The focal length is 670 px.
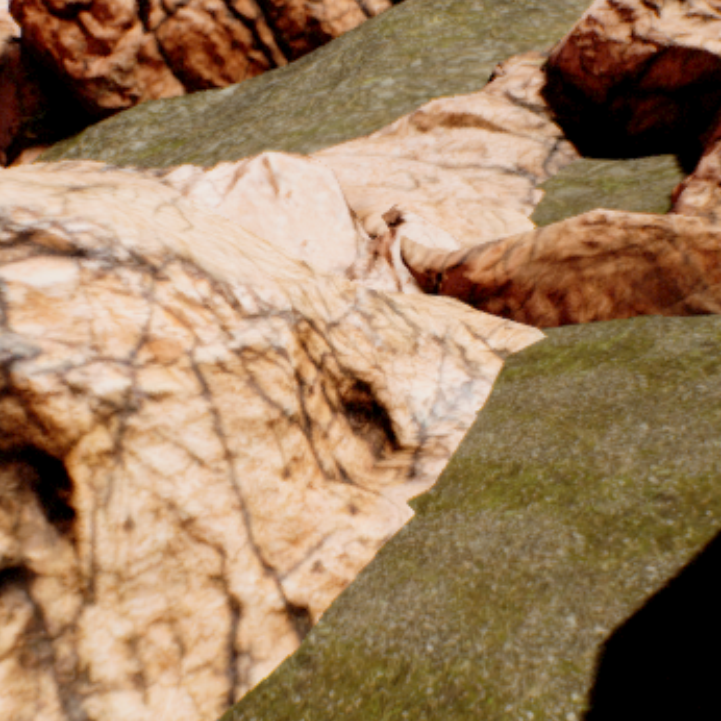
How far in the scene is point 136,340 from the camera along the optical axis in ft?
24.9

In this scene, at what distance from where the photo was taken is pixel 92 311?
24.5 ft

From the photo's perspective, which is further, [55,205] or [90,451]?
[55,205]

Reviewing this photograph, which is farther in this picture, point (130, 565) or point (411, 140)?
point (411, 140)

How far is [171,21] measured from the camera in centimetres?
4217

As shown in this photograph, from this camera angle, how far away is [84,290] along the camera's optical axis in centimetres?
754

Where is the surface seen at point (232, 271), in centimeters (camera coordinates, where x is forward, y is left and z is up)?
(876, 169, 119)

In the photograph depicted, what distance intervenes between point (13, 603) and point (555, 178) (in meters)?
17.3

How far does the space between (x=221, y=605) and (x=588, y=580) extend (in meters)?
3.88

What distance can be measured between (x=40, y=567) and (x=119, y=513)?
844 millimetres

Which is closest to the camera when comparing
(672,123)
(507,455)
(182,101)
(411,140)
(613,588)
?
(613,588)

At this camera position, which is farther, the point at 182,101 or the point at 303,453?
the point at 182,101

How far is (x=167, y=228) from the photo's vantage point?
8.81 meters

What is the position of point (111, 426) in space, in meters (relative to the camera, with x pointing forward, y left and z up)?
(7.15, 2.62, -0.67)

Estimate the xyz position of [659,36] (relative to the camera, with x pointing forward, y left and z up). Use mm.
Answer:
(18485, -8673, 9416)

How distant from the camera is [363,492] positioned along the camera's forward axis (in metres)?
8.95

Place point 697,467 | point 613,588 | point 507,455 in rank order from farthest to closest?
point 507,455, point 697,467, point 613,588

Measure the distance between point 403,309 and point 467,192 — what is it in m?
8.63

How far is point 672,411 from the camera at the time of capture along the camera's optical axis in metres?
8.59

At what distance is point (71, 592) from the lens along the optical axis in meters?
6.83

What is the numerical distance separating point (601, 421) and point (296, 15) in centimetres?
4104

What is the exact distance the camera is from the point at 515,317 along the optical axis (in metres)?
12.3

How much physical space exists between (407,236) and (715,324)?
678 centimetres
